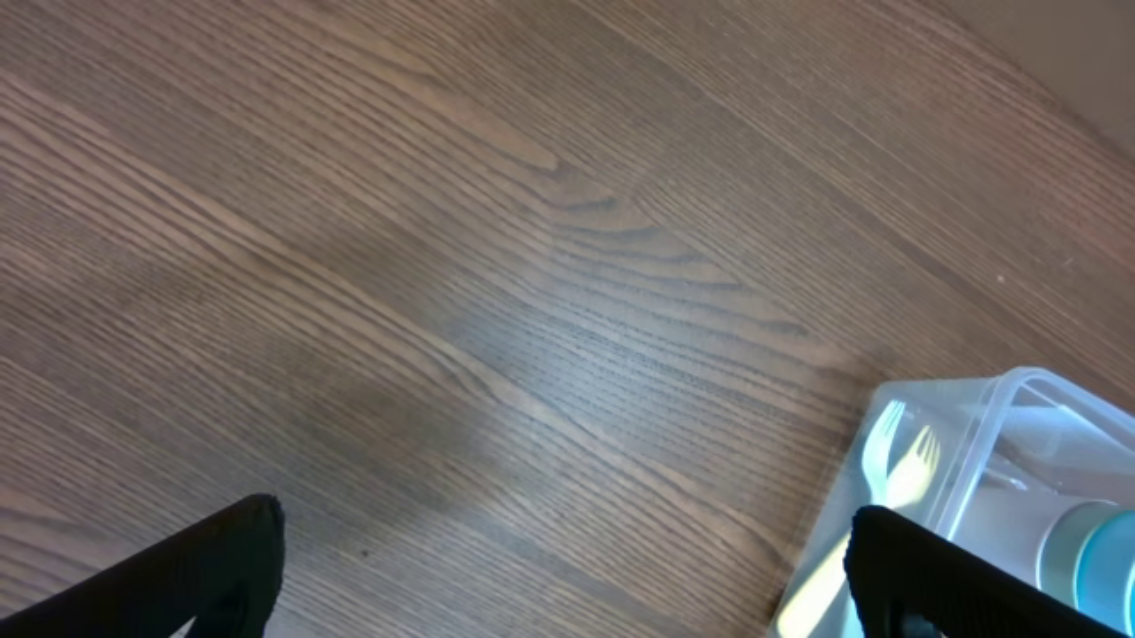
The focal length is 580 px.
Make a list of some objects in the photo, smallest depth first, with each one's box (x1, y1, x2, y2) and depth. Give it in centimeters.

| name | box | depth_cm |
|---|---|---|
| plastic fork | [777, 401, 906, 638] | 34.5 |
| clear plastic bin | [770, 369, 1135, 638] | 38.1 |

